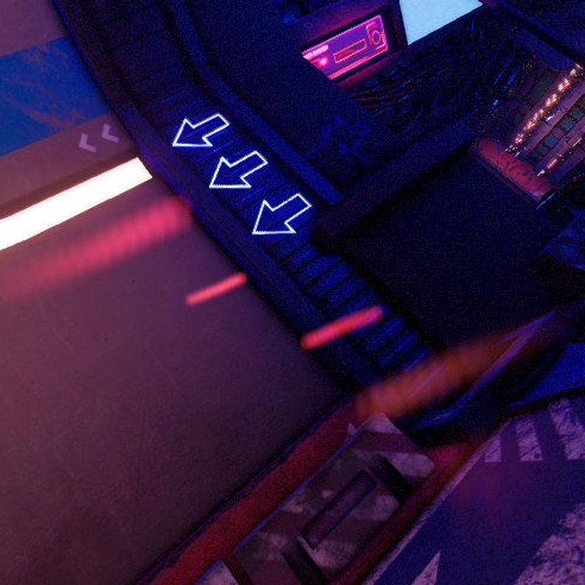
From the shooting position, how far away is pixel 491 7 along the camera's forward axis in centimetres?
1117

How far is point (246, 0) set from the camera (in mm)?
9643

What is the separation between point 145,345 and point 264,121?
5.55 metres

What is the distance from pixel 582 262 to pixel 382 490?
498cm

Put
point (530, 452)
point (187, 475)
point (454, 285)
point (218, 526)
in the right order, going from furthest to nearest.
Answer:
point (454, 285), point (187, 475), point (218, 526), point (530, 452)

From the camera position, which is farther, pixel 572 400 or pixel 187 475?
pixel 187 475

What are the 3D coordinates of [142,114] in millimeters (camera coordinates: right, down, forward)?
(-3289, -3847, 8222)

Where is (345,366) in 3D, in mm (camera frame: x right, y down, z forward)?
(879, 1273, 6478)

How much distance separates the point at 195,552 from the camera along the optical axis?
16.6 feet

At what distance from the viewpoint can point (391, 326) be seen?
715 centimetres

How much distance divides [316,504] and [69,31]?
31.7 ft

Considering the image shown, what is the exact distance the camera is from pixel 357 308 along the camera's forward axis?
722cm

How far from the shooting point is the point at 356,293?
7354mm

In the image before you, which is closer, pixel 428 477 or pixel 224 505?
pixel 428 477

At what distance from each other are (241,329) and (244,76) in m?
6.47

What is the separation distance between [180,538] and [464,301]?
20.4ft

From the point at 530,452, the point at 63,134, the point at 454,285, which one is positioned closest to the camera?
the point at 530,452

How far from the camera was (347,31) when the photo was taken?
485 inches

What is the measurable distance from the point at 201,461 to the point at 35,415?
9.22 feet

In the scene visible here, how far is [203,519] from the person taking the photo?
575 centimetres

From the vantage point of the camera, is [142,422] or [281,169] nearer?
[142,422]

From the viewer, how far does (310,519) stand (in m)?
4.38

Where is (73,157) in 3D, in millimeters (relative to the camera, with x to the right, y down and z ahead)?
(-4711, -2875, 7973)
